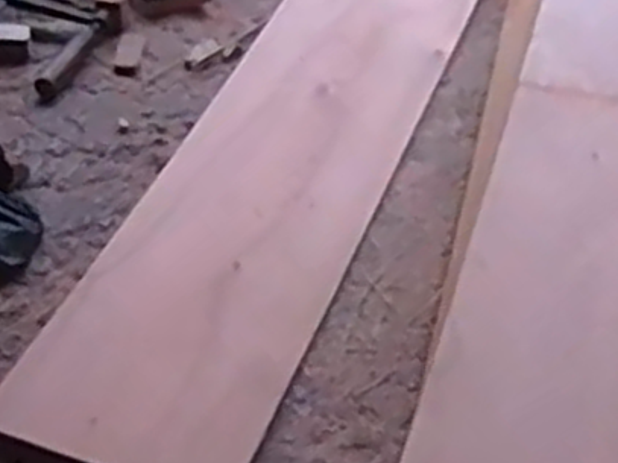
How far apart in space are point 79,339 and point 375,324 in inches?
10.36

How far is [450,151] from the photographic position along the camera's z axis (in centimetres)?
116.5

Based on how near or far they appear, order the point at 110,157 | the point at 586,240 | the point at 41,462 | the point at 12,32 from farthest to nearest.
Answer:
1. the point at 12,32
2. the point at 110,157
3. the point at 586,240
4. the point at 41,462

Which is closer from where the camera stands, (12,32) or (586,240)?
(586,240)

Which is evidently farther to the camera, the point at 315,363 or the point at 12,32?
the point at 12,32

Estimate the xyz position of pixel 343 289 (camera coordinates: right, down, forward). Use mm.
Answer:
(31, 53, 997)

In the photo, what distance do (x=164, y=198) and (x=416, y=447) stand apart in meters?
0.445

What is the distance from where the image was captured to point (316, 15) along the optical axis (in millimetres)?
1331

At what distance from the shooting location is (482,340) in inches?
31.72

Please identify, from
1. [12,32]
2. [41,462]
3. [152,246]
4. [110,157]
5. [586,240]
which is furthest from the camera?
[12,32]

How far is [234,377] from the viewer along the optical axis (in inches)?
35.60

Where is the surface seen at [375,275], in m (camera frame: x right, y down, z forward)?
(0.061, 0.042, 1.015)

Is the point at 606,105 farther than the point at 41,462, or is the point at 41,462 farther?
the point at 606,105

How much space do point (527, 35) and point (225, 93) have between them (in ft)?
1.077

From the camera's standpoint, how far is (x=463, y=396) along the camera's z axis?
0.762 meters

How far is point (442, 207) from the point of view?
1.081 m

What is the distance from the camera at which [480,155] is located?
41.58 inches

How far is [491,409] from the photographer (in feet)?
2.480

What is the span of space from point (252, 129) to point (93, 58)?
0.240 metres

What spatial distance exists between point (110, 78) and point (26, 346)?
0.434 metres

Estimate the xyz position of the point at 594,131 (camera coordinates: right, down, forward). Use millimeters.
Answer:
(259, -90, 1033)

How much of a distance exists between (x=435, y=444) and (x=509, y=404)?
0.064 meters

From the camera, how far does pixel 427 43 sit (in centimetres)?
130.6
